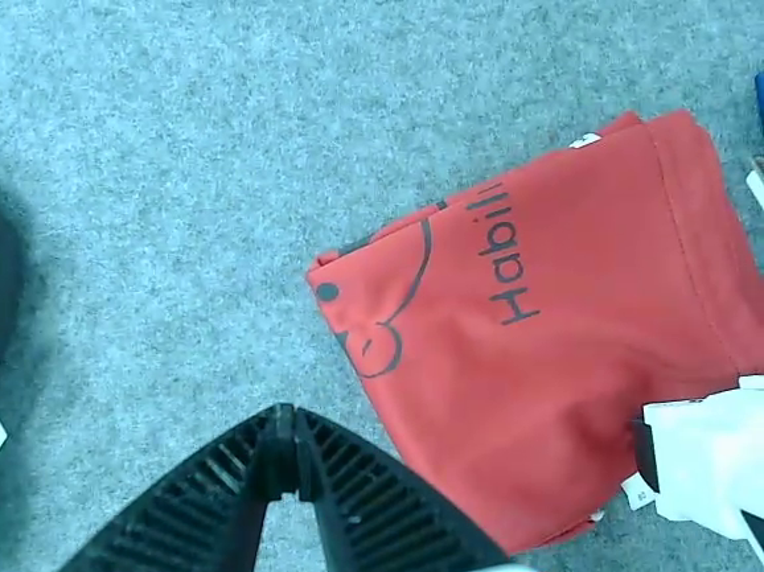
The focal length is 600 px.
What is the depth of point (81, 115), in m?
0.289
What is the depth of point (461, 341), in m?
0.261
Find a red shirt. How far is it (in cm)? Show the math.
Pixel: (553, 357)
Edge pixels: (385, 424), (752, 253)
Size in the image = sqrt((752 - 385)^2 + (424 - 253)^2) = 405 px
True size ≈ 17.1 cm
Depth = focal length * true size / size in the image = 600 * 17.1 / 405 = 25.3 cm
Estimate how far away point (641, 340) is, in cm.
25.9
